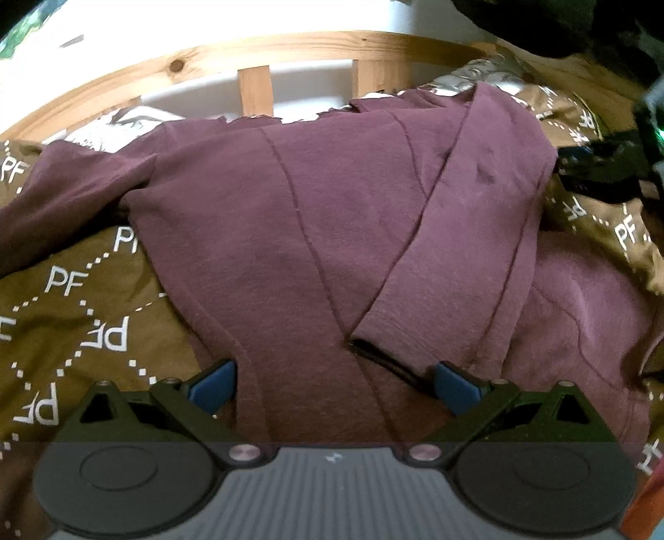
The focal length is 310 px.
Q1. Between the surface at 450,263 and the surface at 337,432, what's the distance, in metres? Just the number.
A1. 0.134

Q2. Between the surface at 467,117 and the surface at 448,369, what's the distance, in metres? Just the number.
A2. 0.273

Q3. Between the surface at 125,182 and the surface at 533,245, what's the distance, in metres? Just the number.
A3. 0.334

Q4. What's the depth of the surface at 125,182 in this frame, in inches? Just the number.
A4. 7.7

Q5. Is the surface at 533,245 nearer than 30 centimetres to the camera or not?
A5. yes

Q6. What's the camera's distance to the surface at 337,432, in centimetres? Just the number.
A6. 13.4

